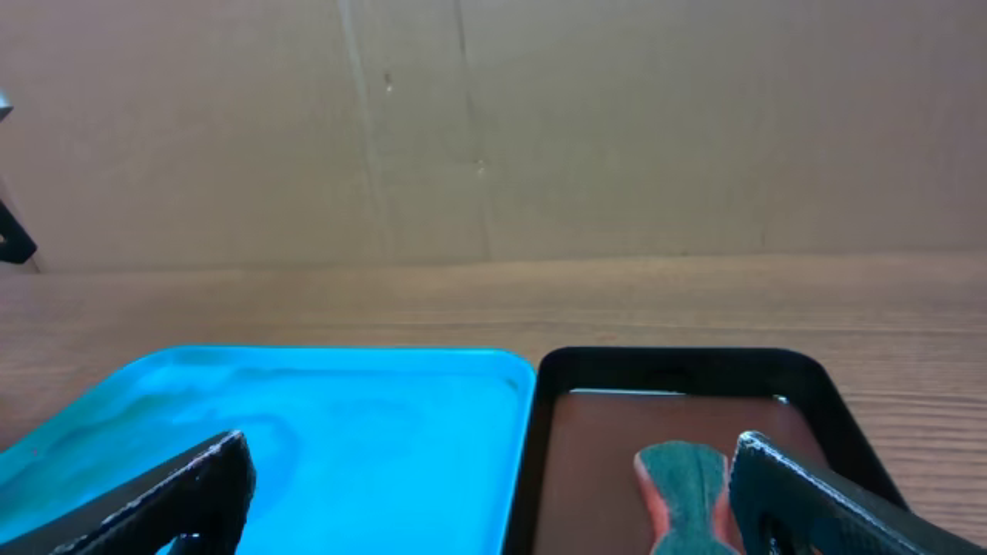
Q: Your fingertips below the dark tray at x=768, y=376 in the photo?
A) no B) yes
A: B) yes
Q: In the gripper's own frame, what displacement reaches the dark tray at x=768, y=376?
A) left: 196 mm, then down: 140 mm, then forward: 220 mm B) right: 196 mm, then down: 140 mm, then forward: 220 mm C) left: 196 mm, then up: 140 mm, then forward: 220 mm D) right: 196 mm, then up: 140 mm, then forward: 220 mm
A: B) right: 196 mm, then down: 140 mm, then forward: 220 mm
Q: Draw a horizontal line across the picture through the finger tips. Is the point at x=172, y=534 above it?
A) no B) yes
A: A) no
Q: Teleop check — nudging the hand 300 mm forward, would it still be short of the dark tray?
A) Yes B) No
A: B) No
